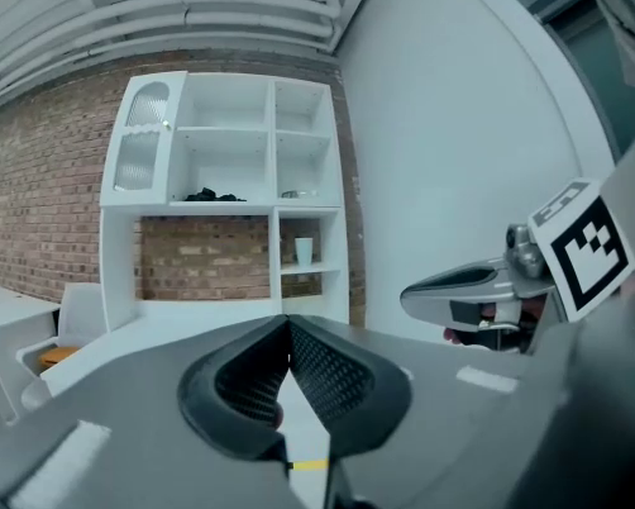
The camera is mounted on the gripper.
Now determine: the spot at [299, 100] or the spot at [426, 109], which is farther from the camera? The spot at [299, 100]
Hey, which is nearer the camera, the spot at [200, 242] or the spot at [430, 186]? The spot at [430, 186]
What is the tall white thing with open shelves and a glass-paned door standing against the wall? It is a white cabinet with shelves.
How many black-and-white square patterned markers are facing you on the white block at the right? Two, one of them only seen at an angle.
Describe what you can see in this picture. Beyond the dark gripper jaws in front of me, a white shelving cabinet stands against a brick wall, with a white chair to the left and another gripper bearing a black-and-white marker to the right.
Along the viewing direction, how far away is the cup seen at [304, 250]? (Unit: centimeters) 85.1 centimeters
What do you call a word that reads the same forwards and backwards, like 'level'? A word like that is called a palindrome.
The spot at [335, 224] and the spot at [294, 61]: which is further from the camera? The spot at [294, 61]
